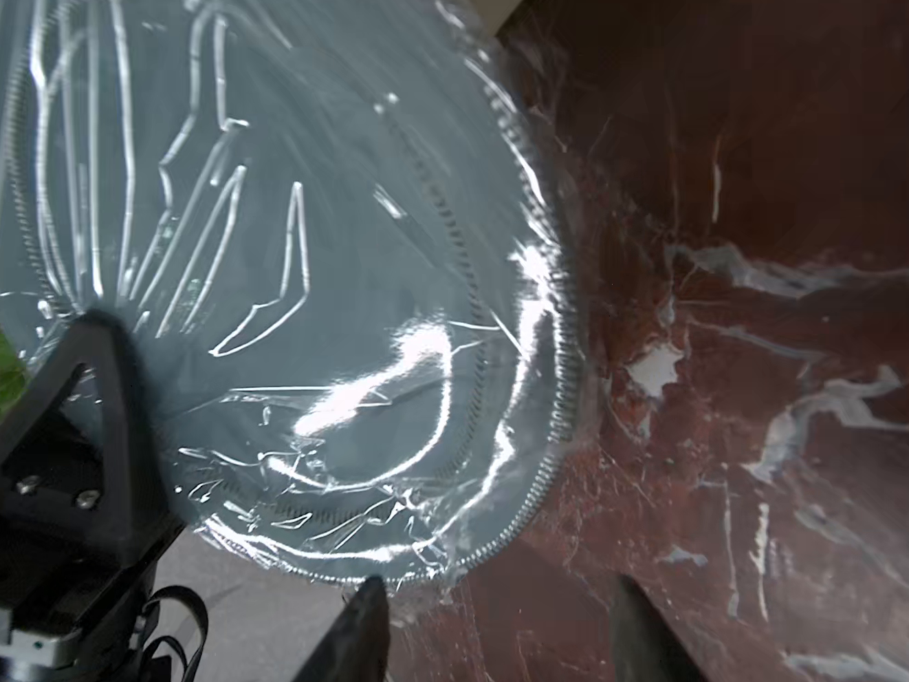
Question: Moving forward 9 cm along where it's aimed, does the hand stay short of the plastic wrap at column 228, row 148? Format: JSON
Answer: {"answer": false}

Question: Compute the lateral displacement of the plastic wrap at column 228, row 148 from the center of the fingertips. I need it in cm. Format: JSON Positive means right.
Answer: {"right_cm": -7.0}

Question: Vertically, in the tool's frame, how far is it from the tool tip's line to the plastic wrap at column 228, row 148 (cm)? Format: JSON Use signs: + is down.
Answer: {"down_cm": -7.4}

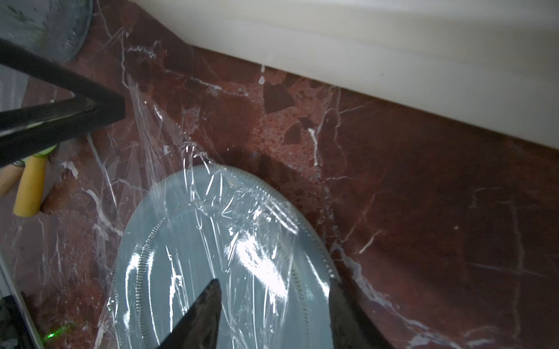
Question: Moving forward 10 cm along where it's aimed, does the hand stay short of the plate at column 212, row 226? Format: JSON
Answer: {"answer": false}

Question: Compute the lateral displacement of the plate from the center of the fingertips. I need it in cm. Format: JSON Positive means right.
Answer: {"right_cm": -5.1}

